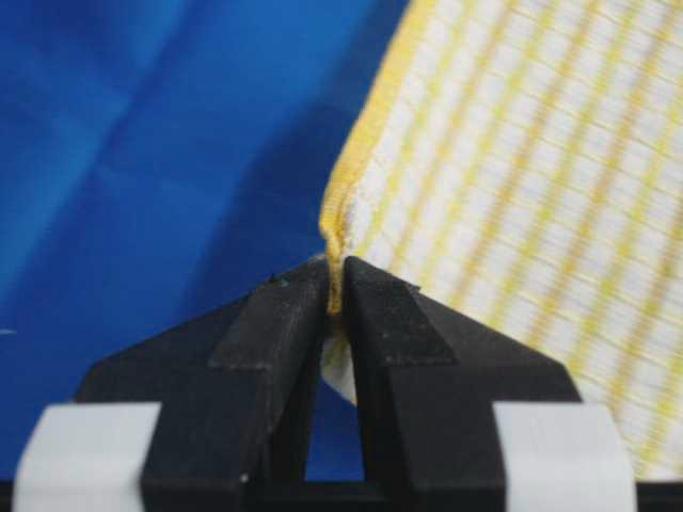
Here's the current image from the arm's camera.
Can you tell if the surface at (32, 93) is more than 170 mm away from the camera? yes
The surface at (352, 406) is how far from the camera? 199 mm
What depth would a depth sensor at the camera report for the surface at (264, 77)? 233 mm
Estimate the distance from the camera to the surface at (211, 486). 68 mm
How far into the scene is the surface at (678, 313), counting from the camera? 205 mm
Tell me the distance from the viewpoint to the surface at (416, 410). 83 mm
